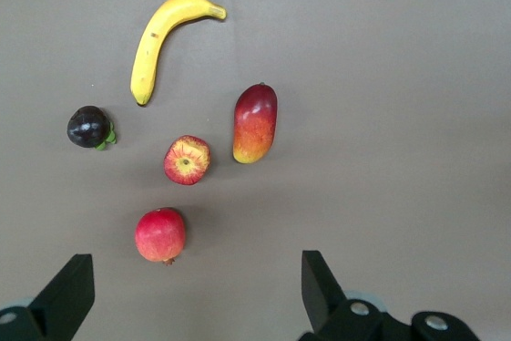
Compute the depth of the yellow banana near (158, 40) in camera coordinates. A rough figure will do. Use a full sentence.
In this image, the depth of the yellow banana near (158, 40) is roughly 20 in.
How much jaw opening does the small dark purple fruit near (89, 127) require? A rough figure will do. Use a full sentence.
The width of the small dark purple fruit near (89, 127) is 2 in.
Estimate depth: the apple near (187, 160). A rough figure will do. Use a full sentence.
The apple near (187, 160) lies at roughly 20 in from the camera.
